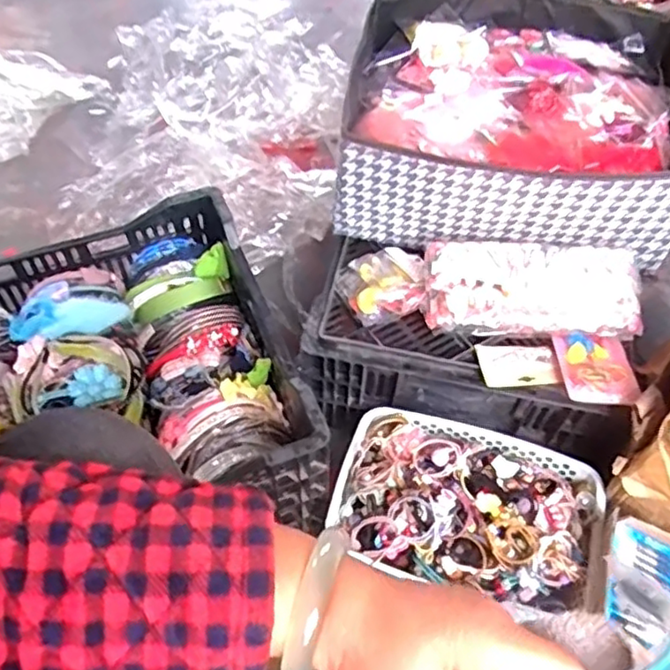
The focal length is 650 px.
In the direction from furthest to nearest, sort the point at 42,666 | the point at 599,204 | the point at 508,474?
the point at 508,474
the point at 599,204
the point at 42,666

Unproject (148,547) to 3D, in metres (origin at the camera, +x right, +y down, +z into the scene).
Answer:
(-0.080, 0.092, 0.276)

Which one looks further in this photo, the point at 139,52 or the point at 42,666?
the point at 139,52

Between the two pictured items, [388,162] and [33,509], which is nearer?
[33,509]

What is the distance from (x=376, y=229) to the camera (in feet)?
2.713

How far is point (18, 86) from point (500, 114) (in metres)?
0.915

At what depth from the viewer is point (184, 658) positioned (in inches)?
10.65

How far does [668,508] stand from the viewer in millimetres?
679

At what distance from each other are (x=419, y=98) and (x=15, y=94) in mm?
831

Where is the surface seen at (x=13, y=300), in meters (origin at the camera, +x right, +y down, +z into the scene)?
(-0.424, -0.045, 0.845)

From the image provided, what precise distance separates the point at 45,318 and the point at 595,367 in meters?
0.638

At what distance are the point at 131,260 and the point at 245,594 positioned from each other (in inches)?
26.24

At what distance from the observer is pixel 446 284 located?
0.721 metres

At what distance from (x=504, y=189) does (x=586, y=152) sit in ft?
0.374

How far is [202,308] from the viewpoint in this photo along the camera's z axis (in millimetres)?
835

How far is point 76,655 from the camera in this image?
26.5 centimetres

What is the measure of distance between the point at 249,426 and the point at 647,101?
1.999 feet

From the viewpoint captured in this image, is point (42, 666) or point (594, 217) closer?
point (42, 666)

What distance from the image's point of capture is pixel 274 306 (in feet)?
3.240

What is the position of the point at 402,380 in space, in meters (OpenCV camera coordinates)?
(0.084, 0.057, 0.807)

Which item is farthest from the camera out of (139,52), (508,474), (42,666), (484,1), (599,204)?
(139,52)

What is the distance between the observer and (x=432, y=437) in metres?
0.793

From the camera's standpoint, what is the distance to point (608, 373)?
2.355 feet
